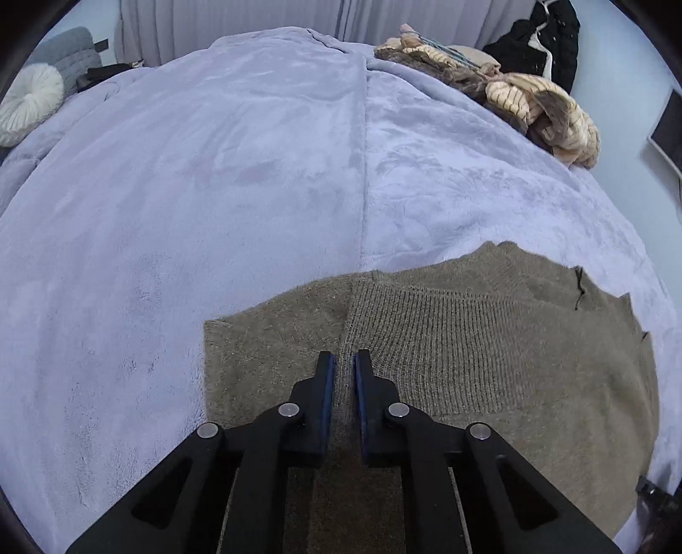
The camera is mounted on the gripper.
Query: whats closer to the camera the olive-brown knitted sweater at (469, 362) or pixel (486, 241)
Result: olive-brown knitted sweater at (469, 362)
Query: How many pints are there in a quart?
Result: Two pints
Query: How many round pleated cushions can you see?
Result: There is one round pleated cushion.
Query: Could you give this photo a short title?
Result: Robot gripper over laundry on a bed
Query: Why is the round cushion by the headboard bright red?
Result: It isn't red; the round cushion is a cream or off-white colour.
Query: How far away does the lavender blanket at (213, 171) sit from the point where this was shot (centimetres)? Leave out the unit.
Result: 17.6
